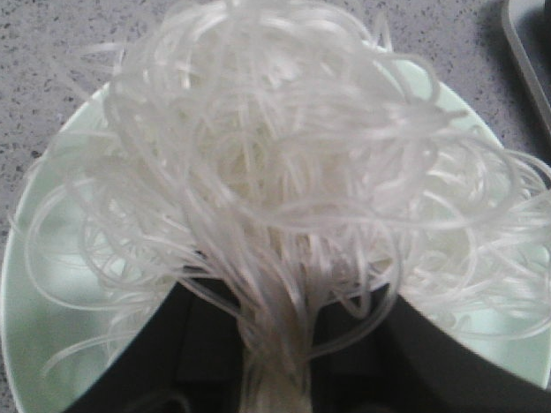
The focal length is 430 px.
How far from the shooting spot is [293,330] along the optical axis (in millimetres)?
92

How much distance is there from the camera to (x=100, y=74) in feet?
0.559

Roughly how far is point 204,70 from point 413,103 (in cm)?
5.8

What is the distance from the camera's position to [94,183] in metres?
0.138

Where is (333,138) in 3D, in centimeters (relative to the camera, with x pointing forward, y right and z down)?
(10.6, 1.4, -1.7)

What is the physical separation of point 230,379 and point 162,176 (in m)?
0.054

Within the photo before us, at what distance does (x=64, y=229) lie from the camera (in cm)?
14.2

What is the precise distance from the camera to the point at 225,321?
0.286 feet

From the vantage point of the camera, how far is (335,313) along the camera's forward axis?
90mm

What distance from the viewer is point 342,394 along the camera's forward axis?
0.264 ft

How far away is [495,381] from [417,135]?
65mm

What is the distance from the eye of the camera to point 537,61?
17.8cm

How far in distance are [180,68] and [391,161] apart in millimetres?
62

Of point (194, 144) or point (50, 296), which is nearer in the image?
point (194, 144)

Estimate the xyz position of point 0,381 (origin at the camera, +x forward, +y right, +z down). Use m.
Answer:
(0.144, -0.089, 0.057)

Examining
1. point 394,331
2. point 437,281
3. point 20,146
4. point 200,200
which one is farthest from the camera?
point 20,146

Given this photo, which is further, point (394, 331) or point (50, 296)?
point (50, 296)

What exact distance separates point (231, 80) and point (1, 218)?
0.331 feet

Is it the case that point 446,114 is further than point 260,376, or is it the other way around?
point 446,114

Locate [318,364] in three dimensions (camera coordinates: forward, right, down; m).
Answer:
(0.085, 0.008, 0.030)

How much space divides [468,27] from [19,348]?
22.0 centimetres

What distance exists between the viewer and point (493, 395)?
6.3cm

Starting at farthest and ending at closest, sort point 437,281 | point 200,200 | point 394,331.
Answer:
1. point 437,281
2. point 200,200
3. point 394,331
